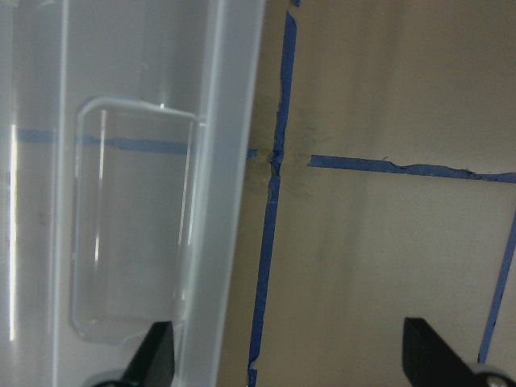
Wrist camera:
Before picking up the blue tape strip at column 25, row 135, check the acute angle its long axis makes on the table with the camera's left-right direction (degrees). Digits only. 7
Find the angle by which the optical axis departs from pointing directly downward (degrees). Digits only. 14
